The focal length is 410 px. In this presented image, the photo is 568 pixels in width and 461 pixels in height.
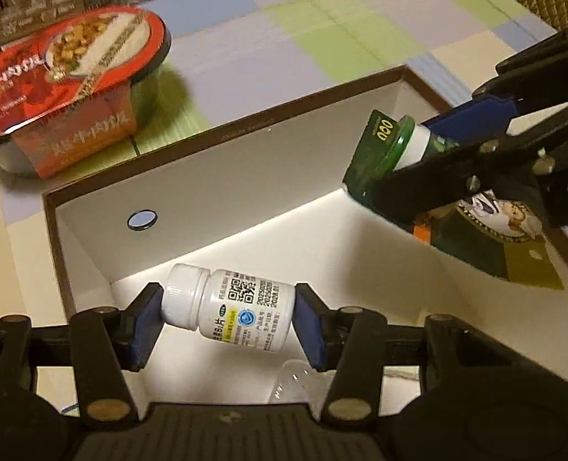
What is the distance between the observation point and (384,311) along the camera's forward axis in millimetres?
287

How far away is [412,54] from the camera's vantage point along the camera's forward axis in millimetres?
442

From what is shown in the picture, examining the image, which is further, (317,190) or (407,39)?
(407,39)

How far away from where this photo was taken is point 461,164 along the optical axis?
4.93 inches

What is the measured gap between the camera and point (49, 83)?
267mm

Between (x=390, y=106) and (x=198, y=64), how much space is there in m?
0.237

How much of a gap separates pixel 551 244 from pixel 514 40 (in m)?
0.433

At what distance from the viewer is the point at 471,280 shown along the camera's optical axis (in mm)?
289

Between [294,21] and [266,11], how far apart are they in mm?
42

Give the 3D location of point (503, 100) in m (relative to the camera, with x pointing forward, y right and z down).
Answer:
(0.148, 0.093, -0.051)

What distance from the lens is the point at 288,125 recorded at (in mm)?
241

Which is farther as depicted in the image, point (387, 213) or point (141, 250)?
point (141, 250)

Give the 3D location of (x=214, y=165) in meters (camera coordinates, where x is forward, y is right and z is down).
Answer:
(0.239, -0.041, -0.038)

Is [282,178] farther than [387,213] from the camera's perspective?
Yes

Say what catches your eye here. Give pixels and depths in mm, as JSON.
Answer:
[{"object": "open white box", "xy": [84, 221], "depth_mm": 218}, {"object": "white pill bottle", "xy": [230, 306], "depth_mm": 138}]

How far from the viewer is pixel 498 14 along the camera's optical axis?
0.514 meters

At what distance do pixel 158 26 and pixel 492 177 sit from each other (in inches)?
11.83

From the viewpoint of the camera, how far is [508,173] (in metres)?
0.111
